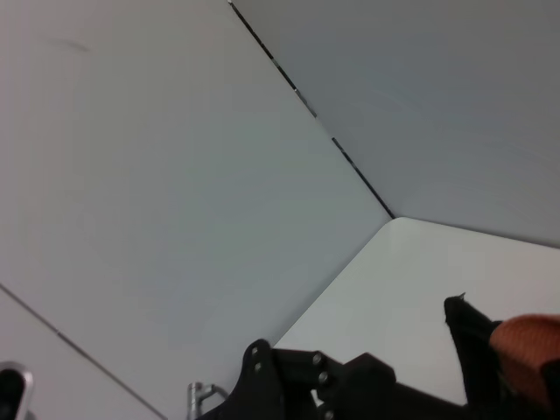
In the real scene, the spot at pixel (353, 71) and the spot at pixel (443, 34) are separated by 15 cm, point to point.
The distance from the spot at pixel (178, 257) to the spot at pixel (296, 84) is 26 cm.
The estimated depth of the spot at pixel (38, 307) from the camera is 59 cm.
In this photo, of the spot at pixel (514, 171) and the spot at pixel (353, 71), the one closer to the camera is the spot at pixel (514, 171).
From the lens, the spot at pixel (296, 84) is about 68 cm away.
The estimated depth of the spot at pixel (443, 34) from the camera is 40 cm.
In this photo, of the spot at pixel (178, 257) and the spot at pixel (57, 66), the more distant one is the spot at pixel (178, 257).
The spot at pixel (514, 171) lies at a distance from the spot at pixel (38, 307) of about 51 cm.
